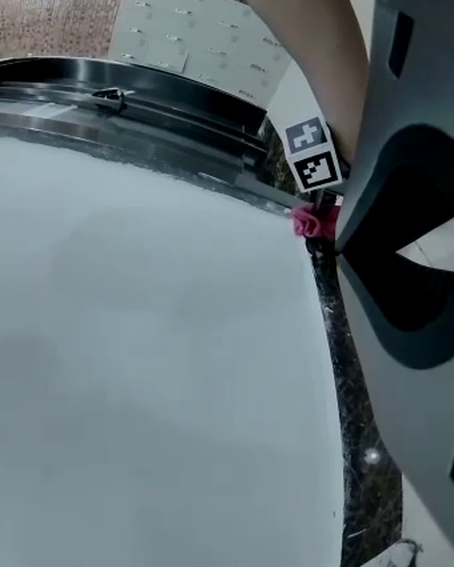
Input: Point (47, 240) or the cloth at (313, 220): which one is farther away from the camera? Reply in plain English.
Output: I'd go with the cloth at (313, 220).
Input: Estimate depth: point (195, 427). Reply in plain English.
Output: 6.7 inches, roughly.
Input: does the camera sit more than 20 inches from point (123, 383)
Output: Nope.
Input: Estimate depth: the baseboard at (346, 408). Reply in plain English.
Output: Estimated at 8.3 inches.
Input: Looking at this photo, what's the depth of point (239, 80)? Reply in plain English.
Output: Around 53.0 inches.
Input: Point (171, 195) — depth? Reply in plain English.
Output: It's 13.0 inches away.
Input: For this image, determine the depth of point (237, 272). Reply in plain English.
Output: I'd estimate 11.3 inches.
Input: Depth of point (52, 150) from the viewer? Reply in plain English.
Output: I'd say 11.0 inches.
